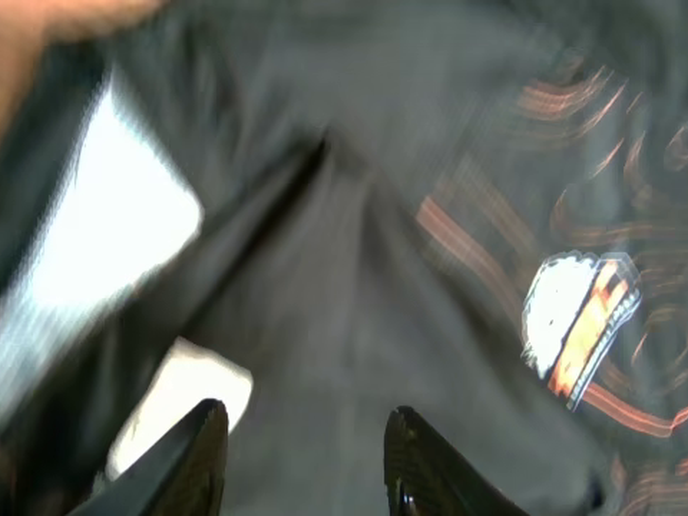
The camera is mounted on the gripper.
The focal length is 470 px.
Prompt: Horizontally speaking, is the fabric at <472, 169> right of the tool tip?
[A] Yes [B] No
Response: A

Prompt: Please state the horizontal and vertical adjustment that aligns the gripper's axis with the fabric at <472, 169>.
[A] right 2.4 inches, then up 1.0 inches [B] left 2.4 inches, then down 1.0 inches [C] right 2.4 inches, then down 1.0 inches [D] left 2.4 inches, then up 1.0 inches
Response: A

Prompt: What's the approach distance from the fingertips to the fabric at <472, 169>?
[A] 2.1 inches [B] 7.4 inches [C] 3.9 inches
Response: C

